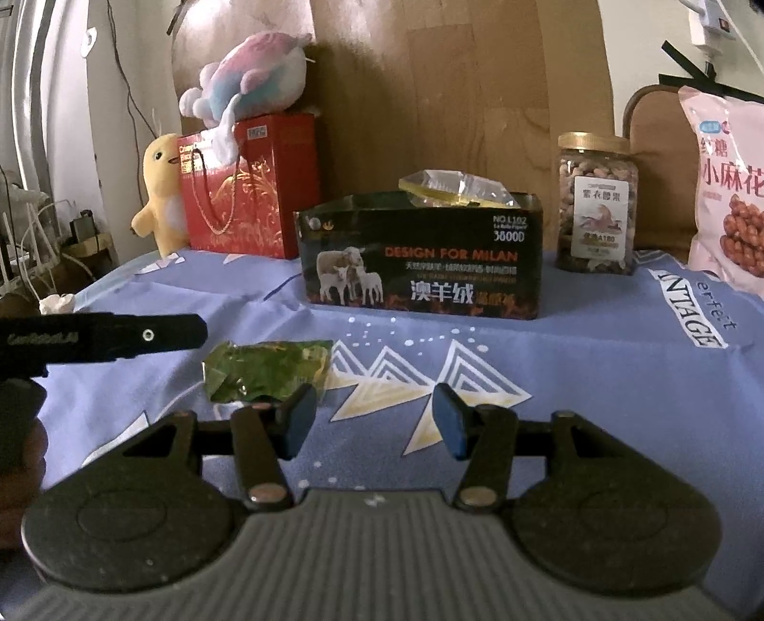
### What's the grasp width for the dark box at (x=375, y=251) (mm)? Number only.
81

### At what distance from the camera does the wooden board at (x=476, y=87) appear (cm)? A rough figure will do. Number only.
38

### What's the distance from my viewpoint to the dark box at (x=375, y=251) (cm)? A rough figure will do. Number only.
27

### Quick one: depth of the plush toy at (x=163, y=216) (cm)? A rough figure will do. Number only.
51

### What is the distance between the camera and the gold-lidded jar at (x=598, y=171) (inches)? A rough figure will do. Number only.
11

